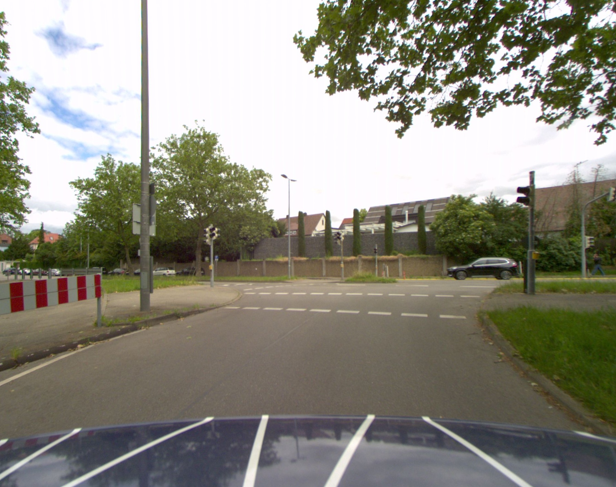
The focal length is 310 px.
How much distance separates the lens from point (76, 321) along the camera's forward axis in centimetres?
767

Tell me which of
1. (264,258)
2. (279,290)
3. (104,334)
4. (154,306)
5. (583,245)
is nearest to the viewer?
(104,334)

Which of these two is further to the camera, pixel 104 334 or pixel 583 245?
pixel 583 245

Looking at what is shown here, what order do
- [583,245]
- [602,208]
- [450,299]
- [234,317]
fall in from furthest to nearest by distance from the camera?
[602,208] > [583,245] > [450,299] > [234,317]

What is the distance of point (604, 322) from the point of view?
5.81 m

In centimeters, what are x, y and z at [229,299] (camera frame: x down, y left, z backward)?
(213, 309, -1156)

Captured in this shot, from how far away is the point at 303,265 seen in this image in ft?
124

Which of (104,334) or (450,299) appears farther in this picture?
(450,299)

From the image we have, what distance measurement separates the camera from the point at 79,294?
568 centimetres

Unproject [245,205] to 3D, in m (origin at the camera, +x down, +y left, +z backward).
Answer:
(-3.36, 5.83, -27.88)

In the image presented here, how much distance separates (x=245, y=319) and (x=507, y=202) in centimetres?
3148

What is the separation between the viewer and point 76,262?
5516cm

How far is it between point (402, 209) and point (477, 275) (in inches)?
1558

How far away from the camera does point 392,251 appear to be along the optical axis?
119 feet

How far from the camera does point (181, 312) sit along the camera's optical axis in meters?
8.46

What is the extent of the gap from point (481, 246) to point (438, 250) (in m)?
5.25

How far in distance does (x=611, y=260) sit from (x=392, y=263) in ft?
59.3

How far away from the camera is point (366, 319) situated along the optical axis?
771 cm

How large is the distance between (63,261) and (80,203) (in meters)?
38.2

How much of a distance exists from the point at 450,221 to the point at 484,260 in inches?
184

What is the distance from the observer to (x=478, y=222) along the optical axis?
101ft

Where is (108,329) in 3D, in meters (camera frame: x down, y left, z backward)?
(1.84, 4.29, -6.09)

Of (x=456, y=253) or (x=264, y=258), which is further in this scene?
(x=264, y=258)
